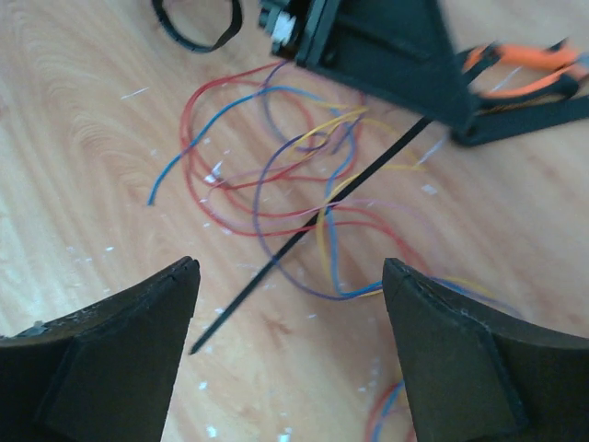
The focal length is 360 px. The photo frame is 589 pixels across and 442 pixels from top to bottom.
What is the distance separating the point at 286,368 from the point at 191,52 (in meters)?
0.251

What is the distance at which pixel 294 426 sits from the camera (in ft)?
0.708

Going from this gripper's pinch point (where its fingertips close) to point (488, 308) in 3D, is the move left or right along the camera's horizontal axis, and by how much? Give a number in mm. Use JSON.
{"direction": "right", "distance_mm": 57}

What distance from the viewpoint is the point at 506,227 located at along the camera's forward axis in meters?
0.262

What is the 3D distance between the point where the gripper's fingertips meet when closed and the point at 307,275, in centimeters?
9.7

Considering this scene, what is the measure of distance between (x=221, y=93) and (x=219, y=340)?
0.184 m

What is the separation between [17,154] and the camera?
0.256 meters

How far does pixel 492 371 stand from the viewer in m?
0.069

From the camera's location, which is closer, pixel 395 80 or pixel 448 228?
pixel 395 80

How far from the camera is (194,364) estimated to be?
22.3 cm

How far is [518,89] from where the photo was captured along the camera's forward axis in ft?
0.908

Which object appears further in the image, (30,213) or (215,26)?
(215,26)

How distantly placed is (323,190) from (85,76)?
0.679ft

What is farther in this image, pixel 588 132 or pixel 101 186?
pixel 588 132

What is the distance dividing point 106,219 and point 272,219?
115mm

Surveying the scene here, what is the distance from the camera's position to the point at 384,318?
0.238 meters

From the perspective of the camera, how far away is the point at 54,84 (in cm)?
27.5

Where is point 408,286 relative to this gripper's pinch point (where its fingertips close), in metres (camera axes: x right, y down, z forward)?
(0.045, 0.003, -0.030)

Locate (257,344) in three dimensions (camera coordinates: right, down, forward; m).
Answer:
(-0.022, 0.081, 0.228)

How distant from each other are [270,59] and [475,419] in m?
0.284

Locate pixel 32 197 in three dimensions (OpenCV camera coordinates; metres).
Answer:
(-0.181, -0.015, 0.248)

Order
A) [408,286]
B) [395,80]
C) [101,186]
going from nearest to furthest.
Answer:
[408,286], [395,80], [101,186]

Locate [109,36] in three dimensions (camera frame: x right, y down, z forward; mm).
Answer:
(-149, -149, 291)

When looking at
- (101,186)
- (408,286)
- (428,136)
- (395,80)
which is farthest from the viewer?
(428,136)

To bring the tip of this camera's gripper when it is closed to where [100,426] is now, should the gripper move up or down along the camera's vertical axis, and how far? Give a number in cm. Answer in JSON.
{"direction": "down", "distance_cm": 2.6}

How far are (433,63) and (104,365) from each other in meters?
0.165

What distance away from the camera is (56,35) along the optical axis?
0.288m
